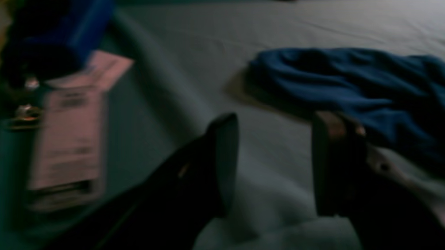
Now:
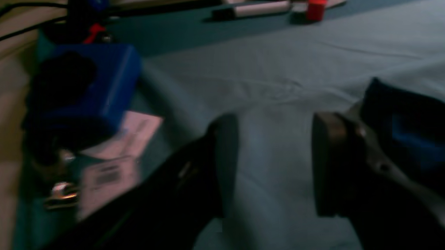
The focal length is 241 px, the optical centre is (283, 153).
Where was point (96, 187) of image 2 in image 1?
[60, 110]
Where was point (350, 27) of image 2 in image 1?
[323, 8]
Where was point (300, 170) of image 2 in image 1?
[263, 118]
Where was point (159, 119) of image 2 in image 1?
[129, 61]
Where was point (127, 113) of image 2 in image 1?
[96, 52]
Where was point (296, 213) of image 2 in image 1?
[254, 151]
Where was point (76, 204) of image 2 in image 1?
[38, 125]
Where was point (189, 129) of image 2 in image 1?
[159, 74]
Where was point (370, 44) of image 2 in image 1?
[339, 24]
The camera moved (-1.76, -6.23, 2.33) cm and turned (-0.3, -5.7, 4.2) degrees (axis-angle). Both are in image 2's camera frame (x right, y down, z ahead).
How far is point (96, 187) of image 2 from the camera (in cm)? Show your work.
Match in image 1: (60, 110)
Lens distortion: small
Corrected for the turn = (60, 110) rotated by (0.3, 5.7, -4.2) degrees = (98, 127)
Parallax in y = 127 - 187 = -60 px
Pixels from centre = 127 - 153 = -26 px
Depth = (focal length * move down - pixels from centre * move ahead) / parallax = (241 * (-6.23) - (-26) * 2.33) / (-60) = (-1501.43 - (-60.58)) / (-60) = -1440.85 / (-60) = 24.0 cm
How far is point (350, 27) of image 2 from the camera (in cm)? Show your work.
Match in image 1: (323, 8)
Lens distortion: small
Corrected for the turn = (323, 8) rotated by (0.3, 5.7, -4.2) degrees = (337, 0)
Parallax in y = 0 - 27 = -27 px
Pixels from centre = 0 - 153 = -153 px
Depth = (focal length * move down - pixels from centre * move ahead) / parallax = (241 * (-6.23) - (-153) * 2.33) / (-27) = (-1501.43 - (-356.49)) / (-27) = -1144.94 / (-27) = 42.4 cm
